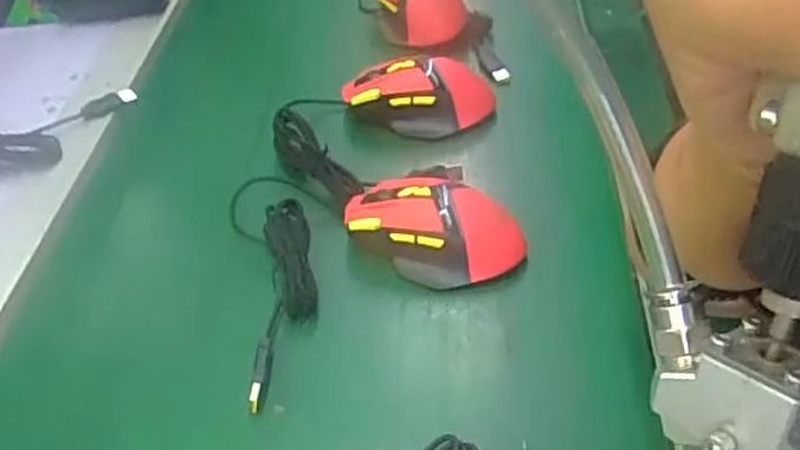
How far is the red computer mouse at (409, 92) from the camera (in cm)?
56.8
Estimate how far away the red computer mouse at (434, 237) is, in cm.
46.3
